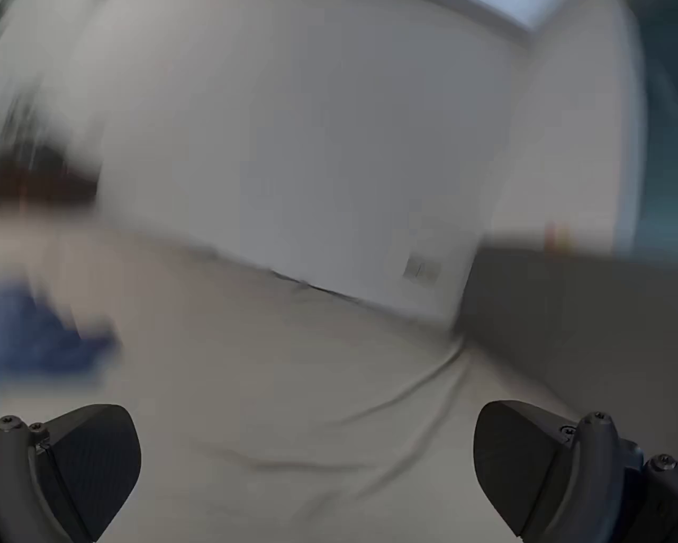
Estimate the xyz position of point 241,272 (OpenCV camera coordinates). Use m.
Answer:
(-0.496, 0.004, 1.478)

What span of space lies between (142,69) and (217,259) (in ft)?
4.51

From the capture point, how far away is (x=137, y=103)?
1366 millimetres

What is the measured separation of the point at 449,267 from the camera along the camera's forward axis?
1473 millimetres

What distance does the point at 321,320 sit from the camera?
110.3 cm

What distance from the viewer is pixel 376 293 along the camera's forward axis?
148.9 centimetres

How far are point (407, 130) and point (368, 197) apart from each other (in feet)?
1.36

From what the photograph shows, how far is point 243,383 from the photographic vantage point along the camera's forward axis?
1.813ft

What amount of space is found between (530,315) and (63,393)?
1172 millimetres

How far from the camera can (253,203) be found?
1.44m

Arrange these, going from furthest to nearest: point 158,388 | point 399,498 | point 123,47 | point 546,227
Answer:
point 123,47, point 546,227, point 158,388, point 399,498

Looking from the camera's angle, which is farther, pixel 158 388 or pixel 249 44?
pixel 249 44

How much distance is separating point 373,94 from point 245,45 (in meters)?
0.80

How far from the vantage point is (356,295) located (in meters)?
1.49

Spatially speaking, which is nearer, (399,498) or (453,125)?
(399,498)

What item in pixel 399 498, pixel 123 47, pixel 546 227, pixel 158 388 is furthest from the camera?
pixel 123 47

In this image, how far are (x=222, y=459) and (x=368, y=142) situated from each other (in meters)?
1.44

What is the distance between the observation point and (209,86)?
1.37 meters

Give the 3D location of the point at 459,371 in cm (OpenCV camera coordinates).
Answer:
(35.9, 29.2, 81.7)

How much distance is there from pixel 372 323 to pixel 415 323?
0.806 feet

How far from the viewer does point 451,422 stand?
20.66 inches

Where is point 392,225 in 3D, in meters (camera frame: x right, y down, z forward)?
(0.268, -0.225, 1.455)
